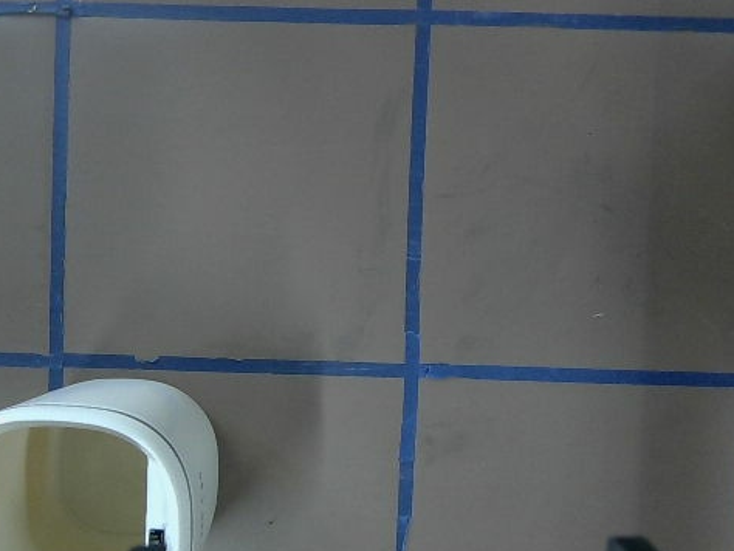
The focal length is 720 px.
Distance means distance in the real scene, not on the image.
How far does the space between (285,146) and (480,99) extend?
135 millimetres

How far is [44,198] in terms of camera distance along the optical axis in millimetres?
479

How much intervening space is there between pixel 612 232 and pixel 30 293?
1.307ft

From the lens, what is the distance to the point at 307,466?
49.1 cm

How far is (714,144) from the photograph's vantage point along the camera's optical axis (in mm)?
492

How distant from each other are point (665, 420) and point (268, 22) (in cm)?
38.1

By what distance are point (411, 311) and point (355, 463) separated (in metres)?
0.112

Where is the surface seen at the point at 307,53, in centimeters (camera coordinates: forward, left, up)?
(48.2, 4.0, 14.9)

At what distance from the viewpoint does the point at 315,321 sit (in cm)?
48.8

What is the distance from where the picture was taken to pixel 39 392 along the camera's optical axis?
1.580ft

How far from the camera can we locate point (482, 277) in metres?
0.491

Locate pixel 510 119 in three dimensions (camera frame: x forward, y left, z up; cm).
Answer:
(48.8, -9.6, 10.4)

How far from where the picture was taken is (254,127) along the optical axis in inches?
18.99

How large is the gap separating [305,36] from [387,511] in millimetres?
329

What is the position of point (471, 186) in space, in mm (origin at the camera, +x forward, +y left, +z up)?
(488, -70, 60)

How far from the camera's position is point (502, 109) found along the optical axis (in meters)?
0.487

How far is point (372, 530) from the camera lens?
493 mm

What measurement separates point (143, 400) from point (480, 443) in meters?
0.229
